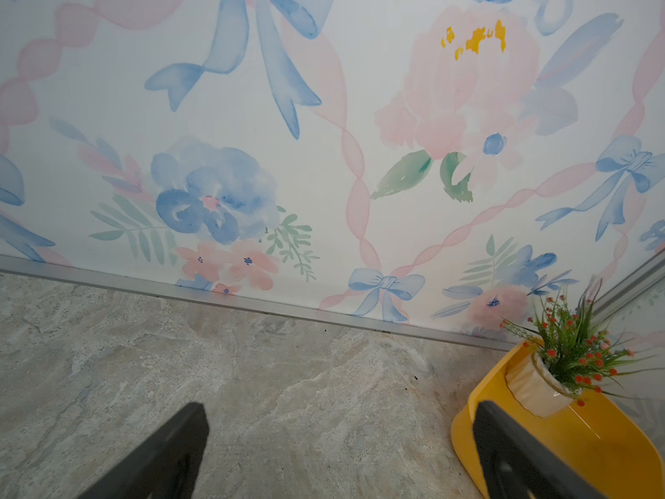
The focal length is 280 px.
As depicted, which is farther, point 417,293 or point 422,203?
point 417,293

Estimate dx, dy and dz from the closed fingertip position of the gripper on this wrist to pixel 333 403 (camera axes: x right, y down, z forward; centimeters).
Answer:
(-0.2, 14.6, 28.6)

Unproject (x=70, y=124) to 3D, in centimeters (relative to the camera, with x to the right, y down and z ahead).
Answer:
(-27.3, -12.3, 30.4)

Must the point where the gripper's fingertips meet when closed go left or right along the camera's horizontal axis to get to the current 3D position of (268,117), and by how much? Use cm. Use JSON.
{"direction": "left", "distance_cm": 7.5}

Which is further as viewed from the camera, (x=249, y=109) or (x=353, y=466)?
(x=353, y=466)

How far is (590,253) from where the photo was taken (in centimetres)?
50.8

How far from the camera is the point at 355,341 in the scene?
0.47 meters

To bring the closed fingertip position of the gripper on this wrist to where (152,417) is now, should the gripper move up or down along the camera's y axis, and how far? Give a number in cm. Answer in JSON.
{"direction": "down", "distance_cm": 11.5}

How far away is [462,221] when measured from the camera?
435 mm

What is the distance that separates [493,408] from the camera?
8.6 cm

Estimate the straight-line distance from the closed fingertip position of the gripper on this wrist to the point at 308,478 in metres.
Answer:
0.29

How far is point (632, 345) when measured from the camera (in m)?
0.55

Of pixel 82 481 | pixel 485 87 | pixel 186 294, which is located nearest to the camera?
pixel 82 481

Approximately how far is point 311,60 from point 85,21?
201mm

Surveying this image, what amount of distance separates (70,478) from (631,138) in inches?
29.20

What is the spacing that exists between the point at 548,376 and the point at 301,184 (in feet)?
1.50

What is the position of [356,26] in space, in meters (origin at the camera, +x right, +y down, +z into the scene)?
(0.024, -0.207, 0.280)

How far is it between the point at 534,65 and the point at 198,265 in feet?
1.64

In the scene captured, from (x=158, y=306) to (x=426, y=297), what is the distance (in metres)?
0.44

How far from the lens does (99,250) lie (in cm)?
39.6

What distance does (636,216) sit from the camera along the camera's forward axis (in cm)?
46.4

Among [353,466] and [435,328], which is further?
[435,328]

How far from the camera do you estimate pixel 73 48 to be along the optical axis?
0.882 ft

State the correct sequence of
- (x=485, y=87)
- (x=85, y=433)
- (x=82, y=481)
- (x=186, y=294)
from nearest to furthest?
(x=82, y=481), (x=85, y=433), (x=485, y=87), (x=186, y=294)

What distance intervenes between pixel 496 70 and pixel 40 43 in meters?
0.45

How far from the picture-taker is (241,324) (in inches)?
16.40

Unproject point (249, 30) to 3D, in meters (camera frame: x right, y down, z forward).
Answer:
(-0.079, -0.196, 0.274)
